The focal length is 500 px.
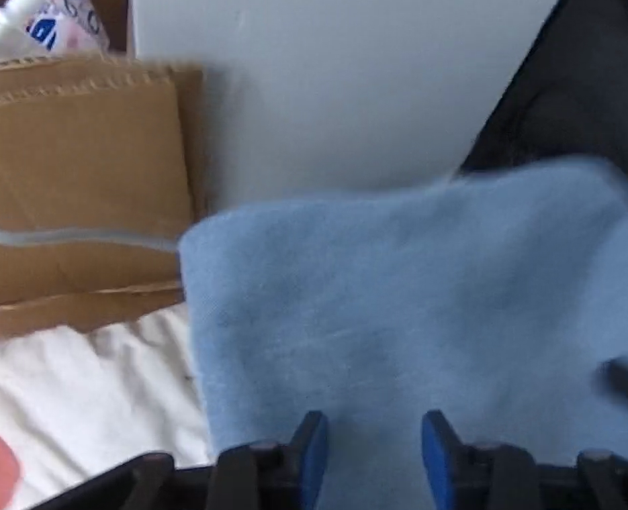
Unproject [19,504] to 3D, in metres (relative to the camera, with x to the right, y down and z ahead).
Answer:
(-0.197, 0.151, 0.251)

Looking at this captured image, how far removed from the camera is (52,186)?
0.763ft

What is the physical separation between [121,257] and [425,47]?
0.695ft

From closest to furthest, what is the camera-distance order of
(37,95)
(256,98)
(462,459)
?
(462,459)
(37,95)
(256,98)

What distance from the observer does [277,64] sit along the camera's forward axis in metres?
0.225

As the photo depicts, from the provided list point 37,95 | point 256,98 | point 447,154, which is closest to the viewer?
point 37,95

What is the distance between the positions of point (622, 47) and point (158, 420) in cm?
52.9

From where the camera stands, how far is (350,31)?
0.215 meters

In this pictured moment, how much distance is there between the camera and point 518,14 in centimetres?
21.6

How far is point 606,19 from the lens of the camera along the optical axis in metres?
0.391

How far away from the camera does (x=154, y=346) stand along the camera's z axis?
30.8cm

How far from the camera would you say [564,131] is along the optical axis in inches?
19.20

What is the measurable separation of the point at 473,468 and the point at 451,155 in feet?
0.767

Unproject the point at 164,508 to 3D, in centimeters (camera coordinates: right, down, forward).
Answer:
(-2.9, 4.6, 8.1)

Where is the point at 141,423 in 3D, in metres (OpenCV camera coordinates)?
(-0.110, 0.101, 0.285)

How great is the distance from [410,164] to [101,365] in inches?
9.11

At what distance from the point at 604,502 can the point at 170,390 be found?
0.896 feet

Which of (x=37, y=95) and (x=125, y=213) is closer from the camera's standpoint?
(x=37, y=95)

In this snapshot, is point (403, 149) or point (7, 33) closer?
point (7, 33)

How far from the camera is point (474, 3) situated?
0.684 ft

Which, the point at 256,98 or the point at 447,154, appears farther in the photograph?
the point at 447,154

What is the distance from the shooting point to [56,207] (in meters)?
0.247

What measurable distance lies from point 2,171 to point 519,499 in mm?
257
